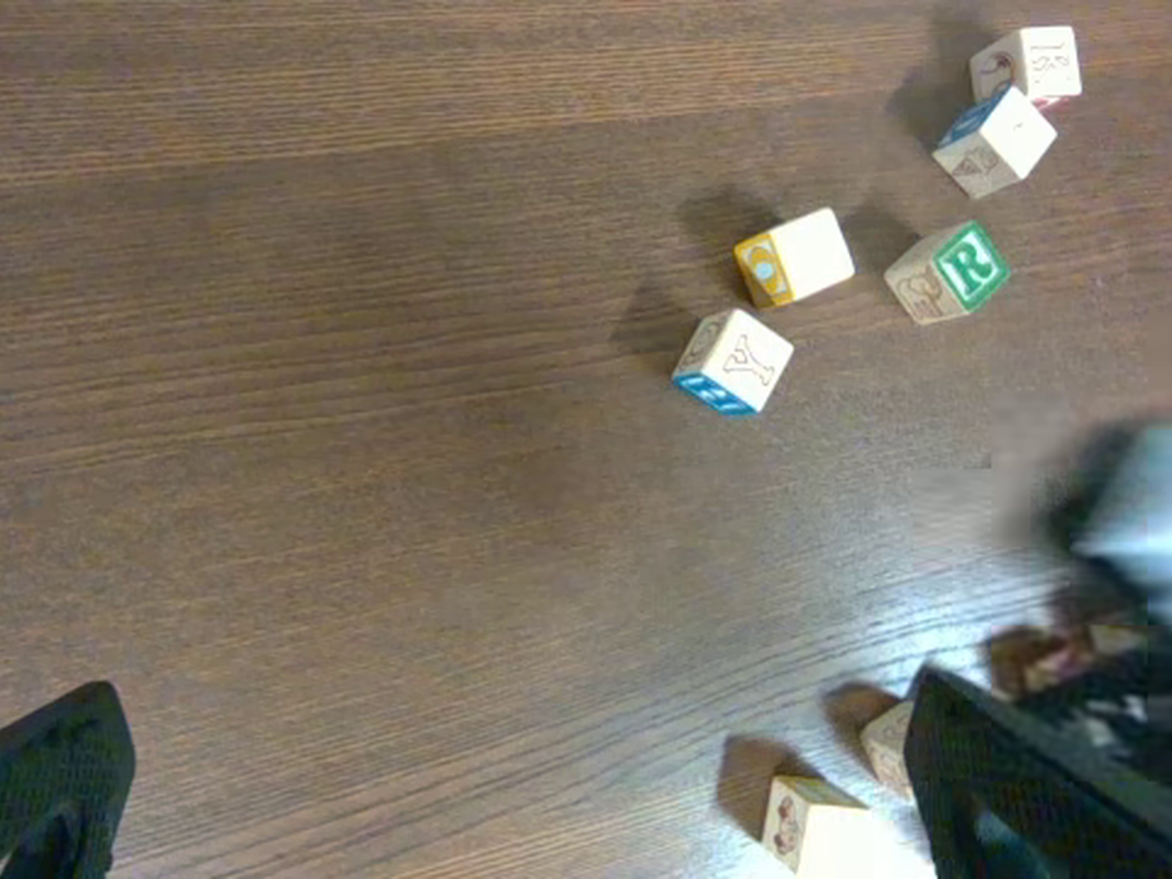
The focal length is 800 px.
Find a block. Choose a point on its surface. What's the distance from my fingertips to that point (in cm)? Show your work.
Where the fingertips would meet: pixel (516, 721), depth ≈ 9.5 cm
Block: pixel (797, 260), depth ≈ 31.7 cm
Forward = object depth − fingertip depth = 31.7 − 9.5 = 22.2 cm
Right of the fingertips ≈ 11.0 cm
Down from the fingertips ≈ -10.6 cm
Straight-line distance = √(forward² + right² + down²) = √(22.2² + 11.0² + (-10.6)²) = 26.9 cm
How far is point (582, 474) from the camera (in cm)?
32.8
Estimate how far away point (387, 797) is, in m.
0.307
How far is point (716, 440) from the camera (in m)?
0.341
